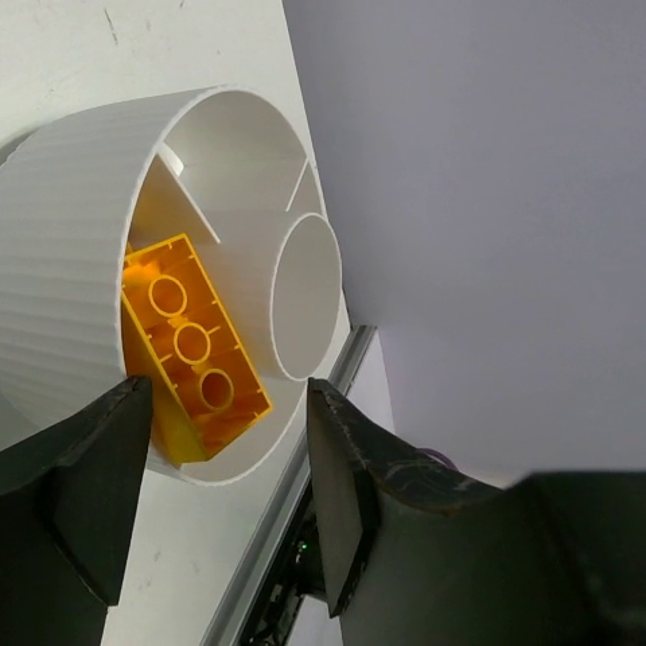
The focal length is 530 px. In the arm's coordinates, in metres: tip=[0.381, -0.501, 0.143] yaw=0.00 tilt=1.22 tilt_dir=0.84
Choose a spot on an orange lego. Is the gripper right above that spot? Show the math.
Orange lego: at (191, 343)
Going straight down, the gripper lands at: (183, 382)
Gap right in the picture ≈ 0.008 m
Gap up in the picture ≈ 0.011 m
Picture right, in the arm's axes = (cos(yaw), sin(yaw)) = (cos(0.00), sin(0.00)) = (1.000, 0.000)
Picture up, in the arm's axes = (-sin(yaw), cos(yaw)) = (0.000, 1.000)
Move = gap right * picture right + gap up * picture up = 0.008 * (1.000, 0.000) + 0.011 * (0.000, 1.000) = (0.008, 0.011) m
Target = tip + move = (0.381, -0.501) + (0.008, 0.011) = (0.389, -0.490) m
Distance to move = sqrt(0.008^2 + 0.011^2) = 0.014 m
Lined up (within 0.02 m)? 0.014 < 0.02, so yes
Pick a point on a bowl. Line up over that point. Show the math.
Bowl: at (47, 288)
Going straight down, the gripper lands at: (183, 382)
Gap right in the picture ≈ -0.018 m
Gap up in the picture ≈ 0.028 m
Picture right, in the arm's axes = (cos(yaw), sin(yaw)) = (cos(0.00), sin(0.00)) = (1.000, 0.000)
Picture up, in the arm's axes = (-sin(yaw), cos(yaw)) = (0.000, 1.000)
Move = gap right * picture right + gap up * picture up = -0.018 * (1.000, 0.000) + 0.028 * (0.000, 1.000) = (-0.018, 0.028) m
Target = tip + move = (0.381, -0.501) + (-0.018, 0.028) = (0.363, -0.473) m
Distance to move = sqrt((-0.018)^2 + 0.028^2) = 0.033 m
Already lined up (within 0.02 m)? 0.033 >= 0.02, so no
